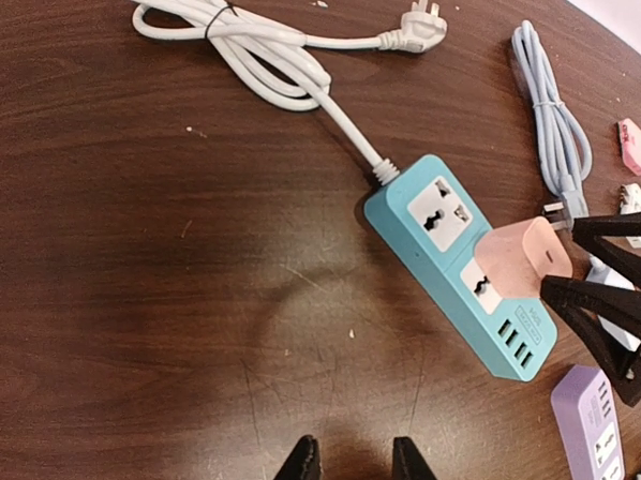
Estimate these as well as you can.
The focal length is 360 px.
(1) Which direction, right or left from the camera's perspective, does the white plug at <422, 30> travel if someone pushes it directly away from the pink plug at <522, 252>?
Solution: left
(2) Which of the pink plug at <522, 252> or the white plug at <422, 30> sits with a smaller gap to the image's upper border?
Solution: the white plug
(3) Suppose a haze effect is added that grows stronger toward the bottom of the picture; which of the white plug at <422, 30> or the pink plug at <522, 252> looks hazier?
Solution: the pink plug
